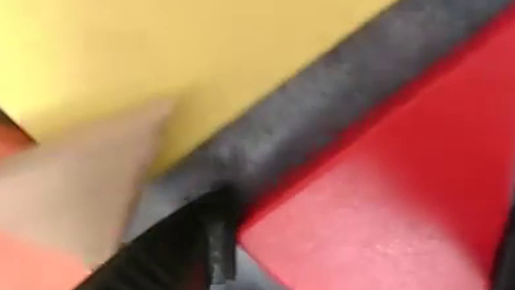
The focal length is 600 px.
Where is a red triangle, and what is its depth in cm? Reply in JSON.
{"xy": [407, 209], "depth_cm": 10.7}
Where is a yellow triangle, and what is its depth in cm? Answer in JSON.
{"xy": [117, 11], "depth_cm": 9.6}
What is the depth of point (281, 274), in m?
0.113
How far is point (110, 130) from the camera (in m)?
0.100
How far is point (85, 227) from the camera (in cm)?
10.8
